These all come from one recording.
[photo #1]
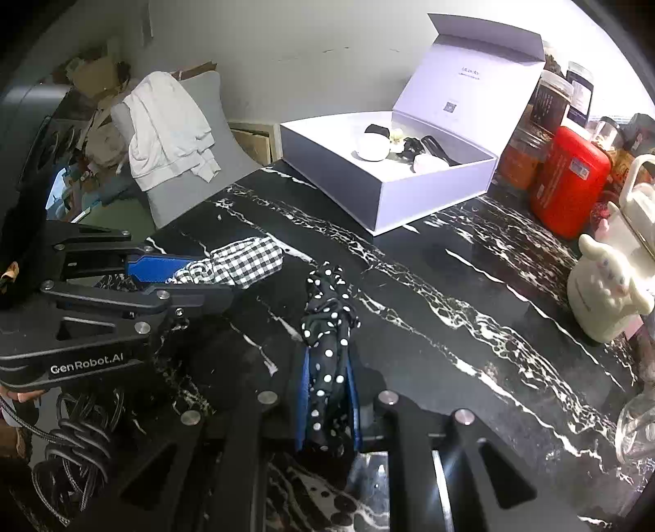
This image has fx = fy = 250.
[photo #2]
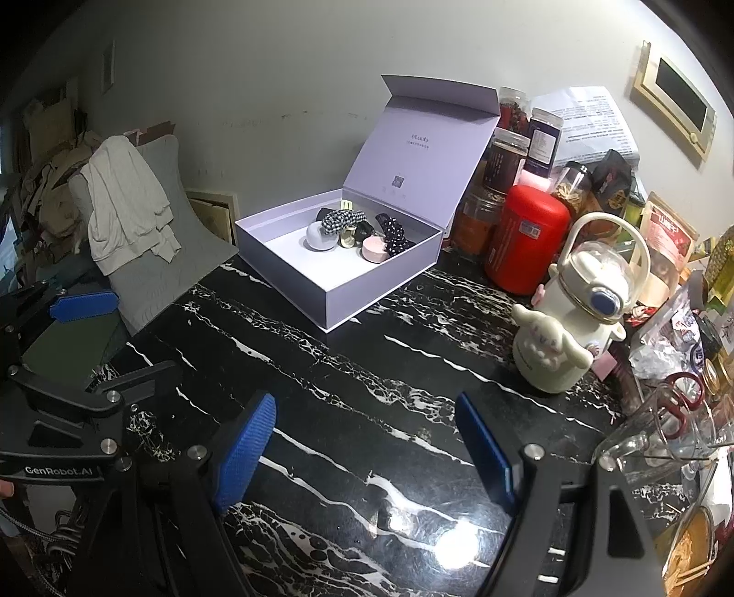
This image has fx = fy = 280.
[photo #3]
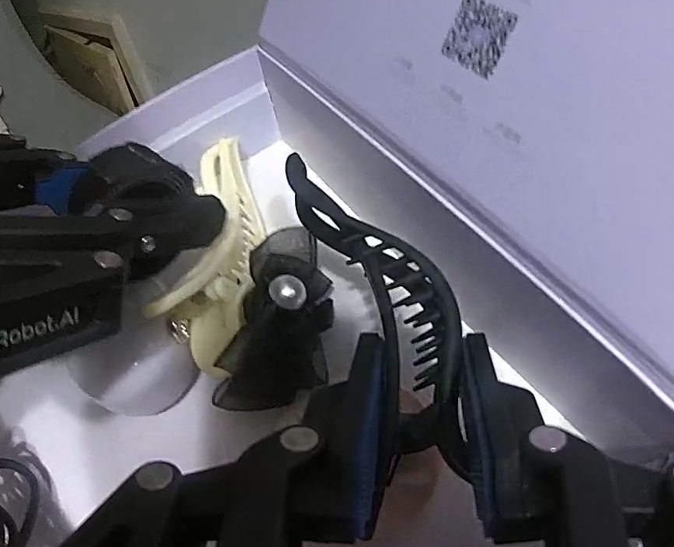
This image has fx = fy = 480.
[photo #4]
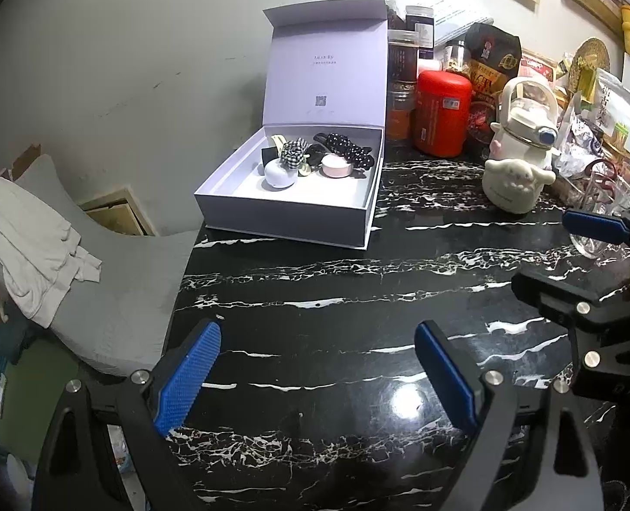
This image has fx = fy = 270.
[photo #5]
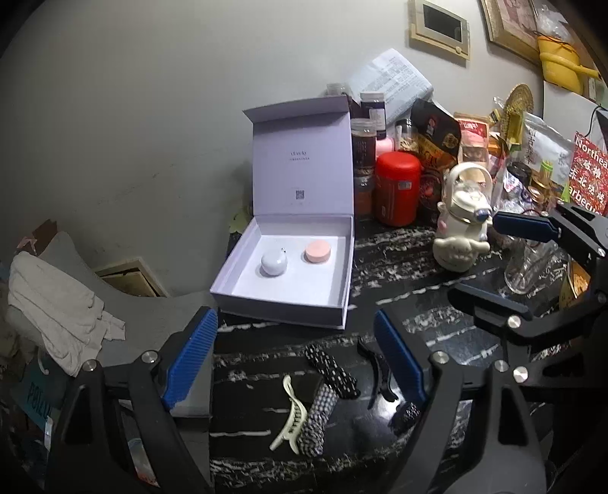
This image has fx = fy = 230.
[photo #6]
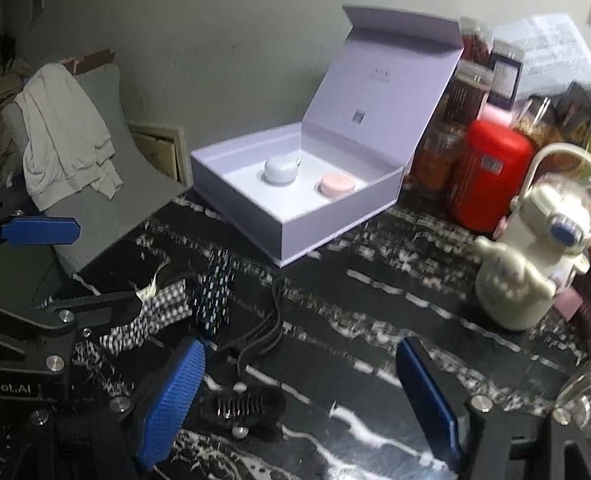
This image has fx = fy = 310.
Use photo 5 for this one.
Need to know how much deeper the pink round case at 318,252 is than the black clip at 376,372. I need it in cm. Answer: 18 centimeters
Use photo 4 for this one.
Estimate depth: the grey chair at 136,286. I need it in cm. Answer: 66 centimeters
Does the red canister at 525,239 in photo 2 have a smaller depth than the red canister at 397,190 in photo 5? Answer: yep
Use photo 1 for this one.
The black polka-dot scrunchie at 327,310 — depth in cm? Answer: 12 centimeters
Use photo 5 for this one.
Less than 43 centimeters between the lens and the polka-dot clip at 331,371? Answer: yep
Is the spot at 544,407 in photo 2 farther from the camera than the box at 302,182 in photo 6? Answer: nope
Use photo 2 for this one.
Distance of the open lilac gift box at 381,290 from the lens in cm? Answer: 36 centimeters
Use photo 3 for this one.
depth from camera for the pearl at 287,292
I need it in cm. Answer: 15 centimeters
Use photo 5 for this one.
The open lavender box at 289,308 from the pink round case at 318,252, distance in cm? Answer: 15 centimeters
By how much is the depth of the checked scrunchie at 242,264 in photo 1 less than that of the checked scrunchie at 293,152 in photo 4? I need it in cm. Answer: 21 centimeters
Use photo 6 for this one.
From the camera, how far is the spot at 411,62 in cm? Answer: 41 centimeters
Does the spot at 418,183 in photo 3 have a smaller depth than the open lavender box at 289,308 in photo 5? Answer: yep
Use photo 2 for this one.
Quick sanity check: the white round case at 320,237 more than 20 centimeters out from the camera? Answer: yep
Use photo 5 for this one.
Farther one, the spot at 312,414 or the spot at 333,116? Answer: the spot at 333,116
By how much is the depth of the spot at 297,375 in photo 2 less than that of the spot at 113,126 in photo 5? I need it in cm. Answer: 20 centimeters
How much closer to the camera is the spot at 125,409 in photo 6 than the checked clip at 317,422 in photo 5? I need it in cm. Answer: 15 centimeters
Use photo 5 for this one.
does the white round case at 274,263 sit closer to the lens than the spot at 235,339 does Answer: nope
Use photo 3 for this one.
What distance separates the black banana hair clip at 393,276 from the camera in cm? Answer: 13 centimeters
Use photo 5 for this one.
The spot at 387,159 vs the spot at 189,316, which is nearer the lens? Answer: the spot at 387,159
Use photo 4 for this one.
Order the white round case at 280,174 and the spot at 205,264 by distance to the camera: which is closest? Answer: the spot at 205,264
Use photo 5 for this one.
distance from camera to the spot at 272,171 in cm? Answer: 50 centimeters
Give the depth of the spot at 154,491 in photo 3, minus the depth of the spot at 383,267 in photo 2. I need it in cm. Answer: -26 centimeters
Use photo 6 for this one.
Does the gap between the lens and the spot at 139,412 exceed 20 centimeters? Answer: nope
